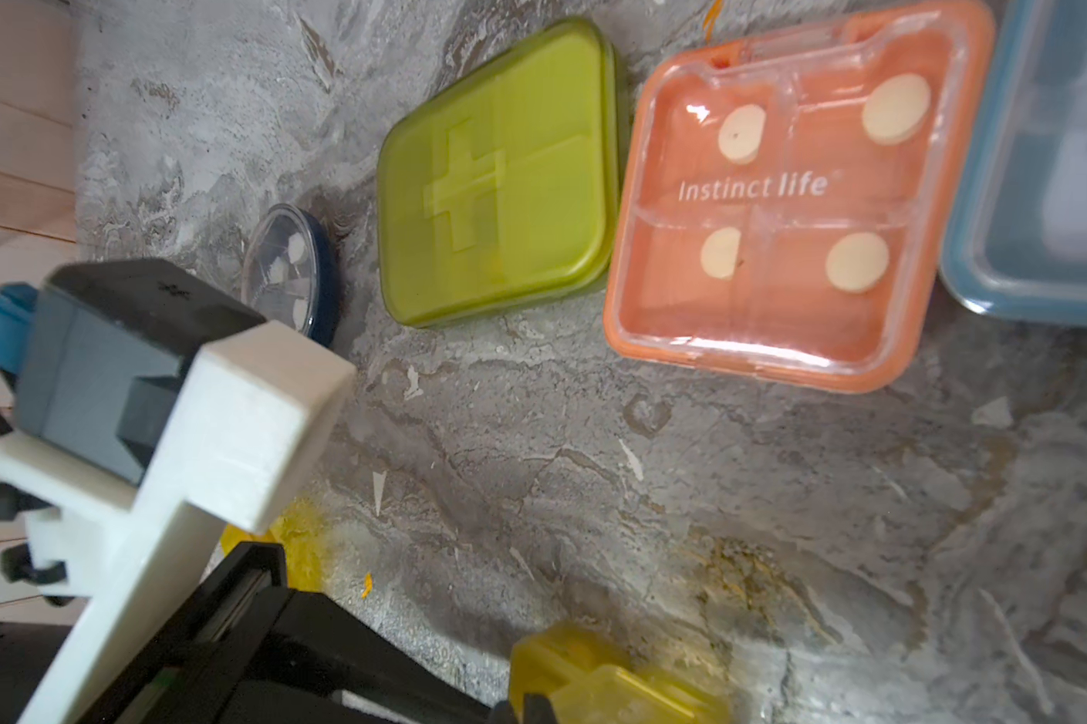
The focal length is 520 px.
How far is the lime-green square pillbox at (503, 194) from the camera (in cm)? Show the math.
True span ≈ 7.0 cm
Edges: (476, 70), (527, 302)
Span in pixels = sqrt((527 - 476)^2 + (302 - 70)^2) = 238 px
Depth = focal length * true span / span in pixels = 520 * 7.0 / 238 = 15.3 cm
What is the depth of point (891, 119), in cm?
10.0
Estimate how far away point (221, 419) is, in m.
0.087
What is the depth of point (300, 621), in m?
0.136
